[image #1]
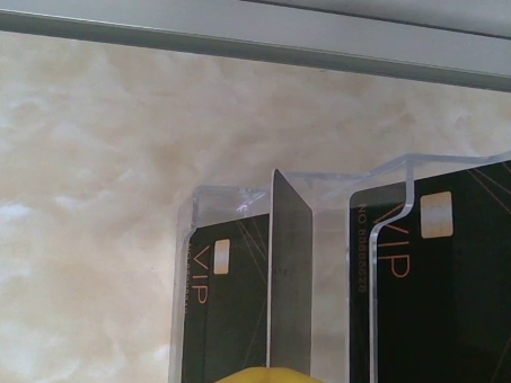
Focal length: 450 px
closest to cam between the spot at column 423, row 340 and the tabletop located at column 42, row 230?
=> spot at column 423, row 340
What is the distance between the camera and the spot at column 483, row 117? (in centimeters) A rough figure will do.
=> 20
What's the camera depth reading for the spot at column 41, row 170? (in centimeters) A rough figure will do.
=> 16
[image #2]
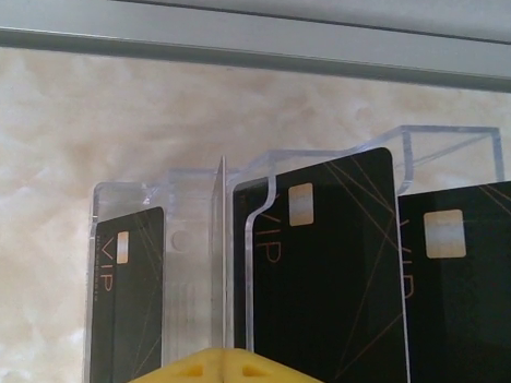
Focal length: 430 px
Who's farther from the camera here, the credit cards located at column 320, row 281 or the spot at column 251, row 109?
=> spot at column 251, row 109
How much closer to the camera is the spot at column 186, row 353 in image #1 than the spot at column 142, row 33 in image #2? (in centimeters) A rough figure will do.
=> 6
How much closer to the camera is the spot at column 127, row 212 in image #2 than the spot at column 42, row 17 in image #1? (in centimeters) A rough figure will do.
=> 4
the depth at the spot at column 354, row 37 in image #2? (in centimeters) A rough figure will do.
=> 23
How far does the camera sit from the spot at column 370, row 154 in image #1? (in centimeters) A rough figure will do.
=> 19
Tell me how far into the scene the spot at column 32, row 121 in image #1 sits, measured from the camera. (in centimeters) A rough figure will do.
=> 17
